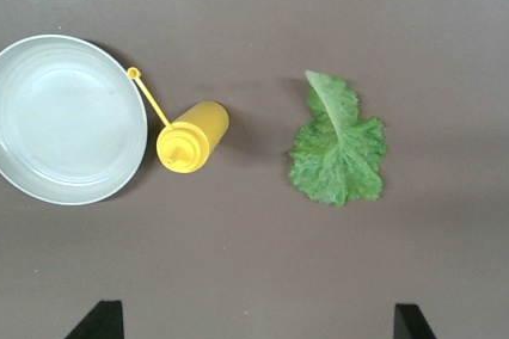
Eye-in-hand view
Only counting the approach direction, the leaf is forward of the fingertip plane by 15 inches.
Laterally, the leaf lies away from the gripper tips by 3 inches to the right.
